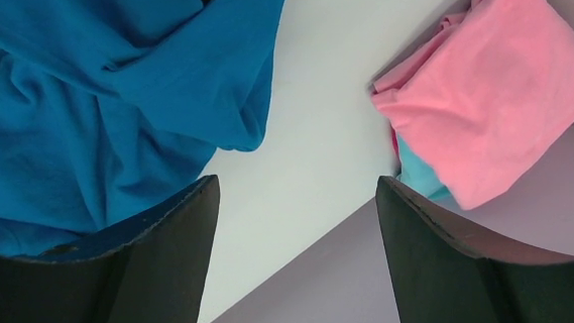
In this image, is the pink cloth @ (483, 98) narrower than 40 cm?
yes
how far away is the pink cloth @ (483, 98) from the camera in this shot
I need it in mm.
370 mm
